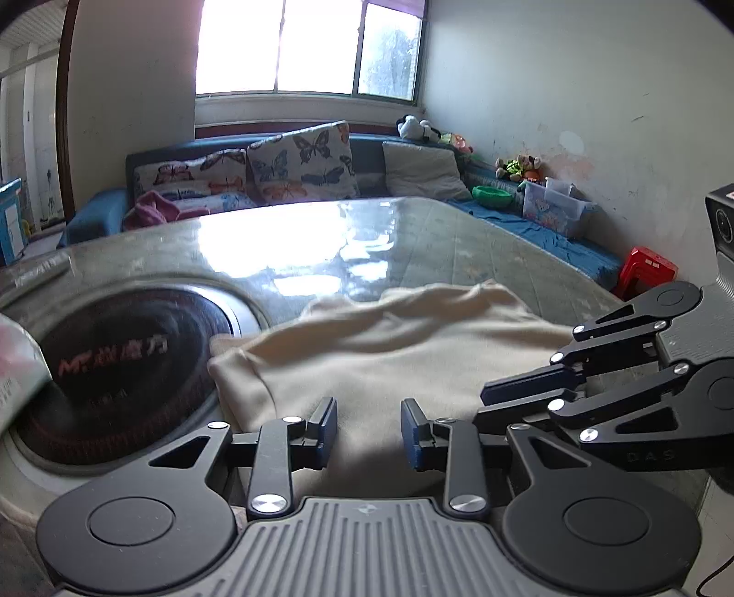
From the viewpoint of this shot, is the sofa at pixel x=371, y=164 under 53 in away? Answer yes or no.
No.
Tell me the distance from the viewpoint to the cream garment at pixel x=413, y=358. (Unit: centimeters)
22.7
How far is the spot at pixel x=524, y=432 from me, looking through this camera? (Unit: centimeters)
9.3
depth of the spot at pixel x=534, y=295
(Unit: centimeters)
38.0
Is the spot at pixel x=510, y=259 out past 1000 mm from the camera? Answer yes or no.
No.
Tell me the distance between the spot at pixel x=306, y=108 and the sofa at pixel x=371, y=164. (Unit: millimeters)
888
